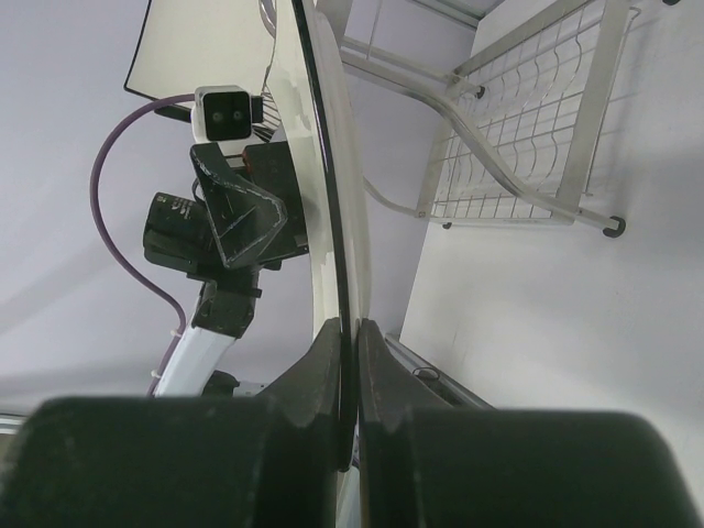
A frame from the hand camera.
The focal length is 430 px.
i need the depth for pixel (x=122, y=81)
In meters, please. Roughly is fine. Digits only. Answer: 0.79
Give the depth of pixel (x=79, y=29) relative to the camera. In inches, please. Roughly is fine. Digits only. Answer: 30
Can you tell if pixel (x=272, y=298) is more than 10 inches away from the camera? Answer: Yes
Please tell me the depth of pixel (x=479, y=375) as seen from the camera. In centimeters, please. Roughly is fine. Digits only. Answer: 64
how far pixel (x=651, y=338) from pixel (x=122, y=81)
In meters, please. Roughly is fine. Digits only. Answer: 0.91
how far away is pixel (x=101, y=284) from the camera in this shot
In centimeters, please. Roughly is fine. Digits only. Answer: 83
